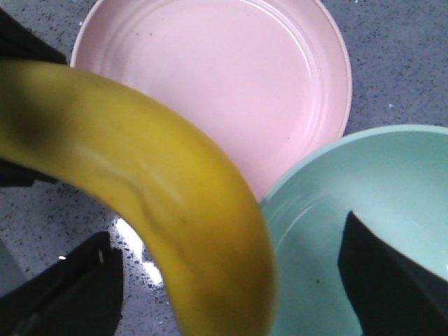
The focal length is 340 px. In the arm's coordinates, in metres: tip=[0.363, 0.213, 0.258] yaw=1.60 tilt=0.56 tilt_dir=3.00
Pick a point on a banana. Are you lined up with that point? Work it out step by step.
Banana: pixel (75, 126)
Spot straight below the gripper: (230, 254)
Gap right in the image ≈ -0.049 m
Gap up in the image ≈ 0.040 m
Image right, in the arm's axes = (cos(yaw), sin(yaw)) = (cos(1.60), sin(1.60)) = (-0.029, 1.000)
Image up, in the arm's axes = (-sin(yaw), cos(yaw)) = (-1.000, -0.029)
Move = gap right * image right + gap up * image up = -0.049 * (-0.029, 1.000) + 0.040 * (-1.000, -0.029) = (-0.039, -0.050) m
New position = tip + move = (0.363, 0.213) + (-0.039, -0.050) = (0.324, 0.163) m
Length of the move = sqrt((-0.039)^2 + (-0.050)^2) = 0.063 m
Lined up (within 0.02 m)? 0.063 >= 0.02, so no
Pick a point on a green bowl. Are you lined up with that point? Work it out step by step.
Green bowl: pixel (385, 174)
Spot straight below the gripper: (230, 254)
Gap right in the image ≈ 0.107 m
Gap up in the image ≈ 0.040 m
Image right, in the arm's axes = (cos(yaw), sin(yaw)) = (cos(1.60), sin(1.60)) = (-0.029, 1.000)
Image up, in the arm's axes = (-sin(yaw), cos(yaw)) = (-1.000, -0.029)
Move = gap right * image right + gap up * image up = 0.107 * (-0.029, 1.000) + 0.040 * (-1.000, -0.029) = (-0.043, 0.106) m
New position = tip + move = (0.363, 0.213) + (-0.043, 0.106) = (0.320, 0.319) m
Length of the move = sqrt((-0.043)^2 + 0.106^2) = 0.114 m
Lined up (within 0.02 m)? 0.114 >= 0.02, so no
